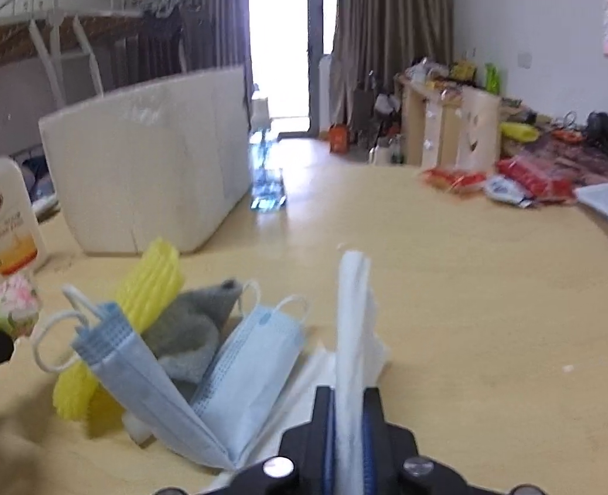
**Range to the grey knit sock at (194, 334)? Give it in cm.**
Approximately 18.8 centimeters.

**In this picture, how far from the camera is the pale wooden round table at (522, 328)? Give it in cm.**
Approximately 21.8 centimeters.

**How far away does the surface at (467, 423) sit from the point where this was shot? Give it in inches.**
Approximately 6.3 inches.

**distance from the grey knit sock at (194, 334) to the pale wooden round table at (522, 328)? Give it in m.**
Approximately 0.219 meters.

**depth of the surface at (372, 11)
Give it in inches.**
Approximately 111.9 inches.

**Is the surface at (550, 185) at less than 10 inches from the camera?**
Nope.

